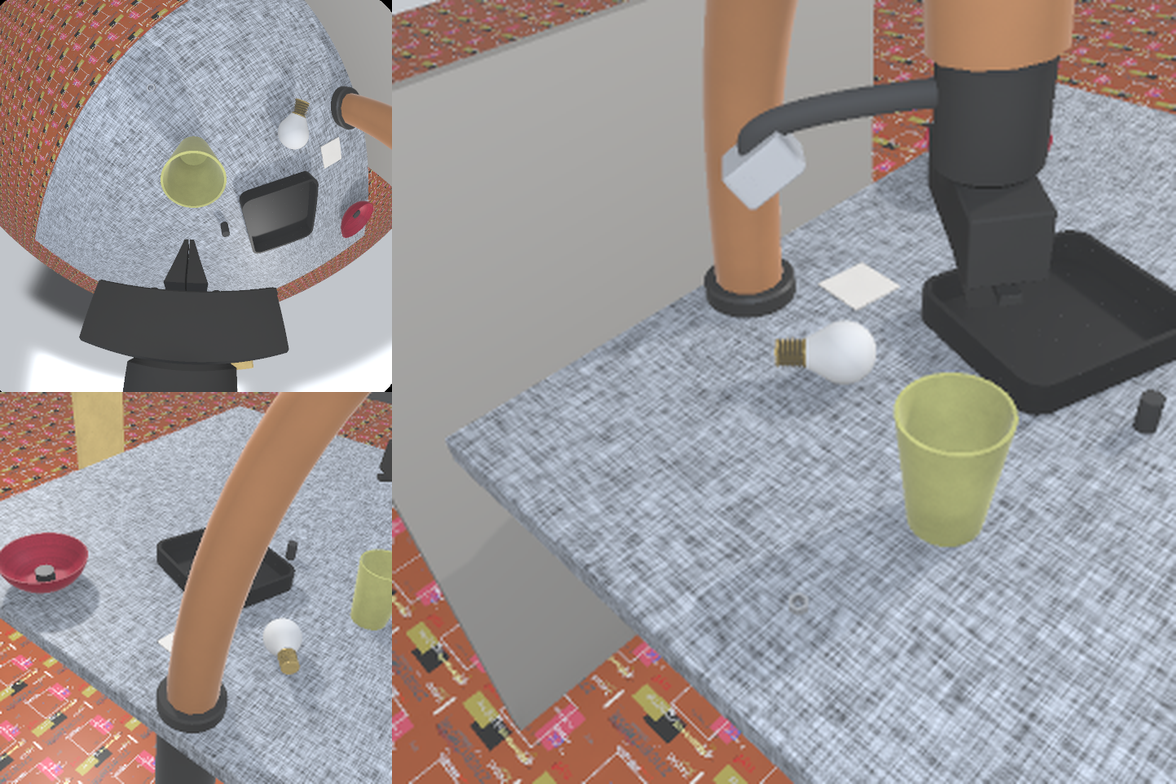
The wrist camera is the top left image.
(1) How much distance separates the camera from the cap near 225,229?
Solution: 363 mm
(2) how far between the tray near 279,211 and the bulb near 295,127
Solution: 213 mm
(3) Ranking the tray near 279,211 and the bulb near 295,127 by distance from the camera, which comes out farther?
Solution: the tray
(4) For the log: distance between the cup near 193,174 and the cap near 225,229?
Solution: 155 mm
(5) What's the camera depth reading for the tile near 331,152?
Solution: 276 mm
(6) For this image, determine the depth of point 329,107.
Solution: 224 mm
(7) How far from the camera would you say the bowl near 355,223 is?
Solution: 385 mm
